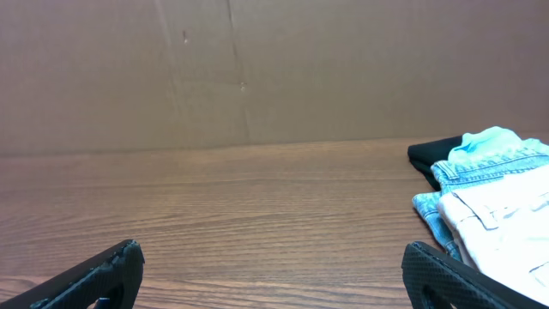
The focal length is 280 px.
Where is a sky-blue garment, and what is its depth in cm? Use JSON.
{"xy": [496, 138], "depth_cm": 43.5}
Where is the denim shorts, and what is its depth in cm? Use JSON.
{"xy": [477, 170], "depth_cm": 36.5}
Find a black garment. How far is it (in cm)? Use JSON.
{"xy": [427, 153], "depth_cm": 46.2}
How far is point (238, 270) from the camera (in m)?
0.32
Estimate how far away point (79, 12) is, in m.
0.56
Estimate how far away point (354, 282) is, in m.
0.29
